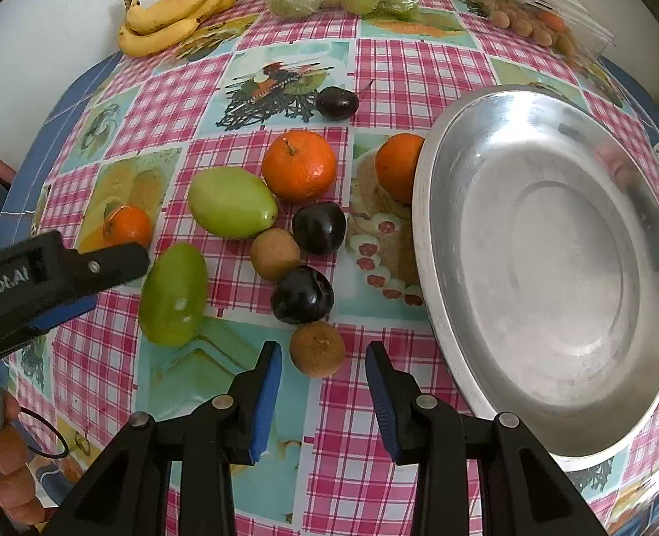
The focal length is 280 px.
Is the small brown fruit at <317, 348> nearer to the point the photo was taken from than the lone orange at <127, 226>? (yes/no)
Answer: yes
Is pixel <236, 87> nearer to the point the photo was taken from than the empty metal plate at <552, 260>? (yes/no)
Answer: no
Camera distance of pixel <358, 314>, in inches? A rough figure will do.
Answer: Looks like 6 inches.
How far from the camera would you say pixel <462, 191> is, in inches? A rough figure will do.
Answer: Approximately 6 inches.
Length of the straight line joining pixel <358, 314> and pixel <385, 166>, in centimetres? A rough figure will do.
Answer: Approximately 8 centimetres.
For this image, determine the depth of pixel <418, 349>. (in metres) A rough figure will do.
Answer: 0.13 metres.
